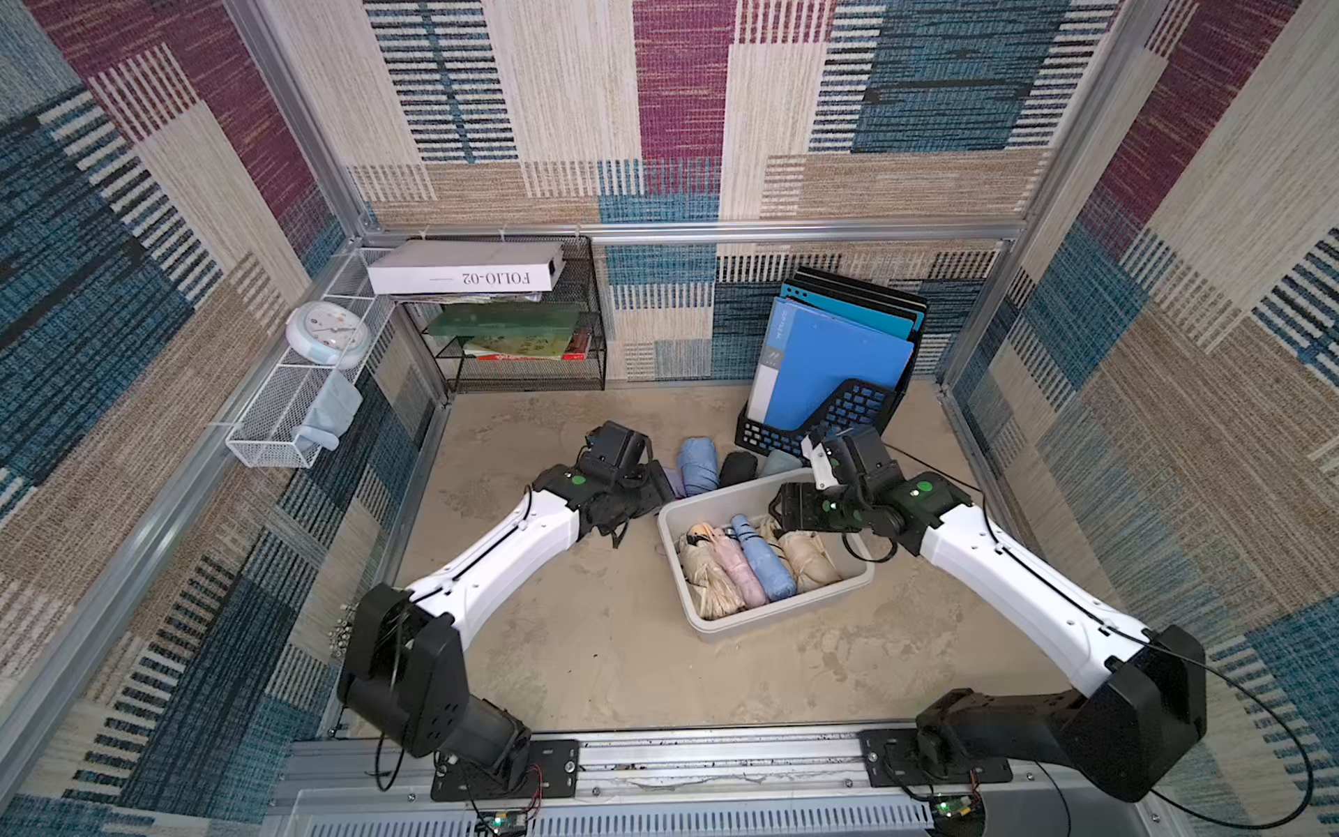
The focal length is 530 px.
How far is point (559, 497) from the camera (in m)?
0.579
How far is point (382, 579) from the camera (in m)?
0.997
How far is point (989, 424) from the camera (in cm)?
113.0
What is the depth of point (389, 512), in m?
1.047
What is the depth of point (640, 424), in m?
1.164
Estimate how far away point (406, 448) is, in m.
1.121
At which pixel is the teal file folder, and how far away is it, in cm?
(899, 320), 89.3 cm
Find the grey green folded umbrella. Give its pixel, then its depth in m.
(777, 461), 1.051 m
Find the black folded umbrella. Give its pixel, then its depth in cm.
(738, 466), 106.3 cm
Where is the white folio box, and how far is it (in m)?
(414, 267), 0.812 m
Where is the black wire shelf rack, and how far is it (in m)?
(551, 340), 1.038 m
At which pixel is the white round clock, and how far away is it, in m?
(336, 334), 0.770 m
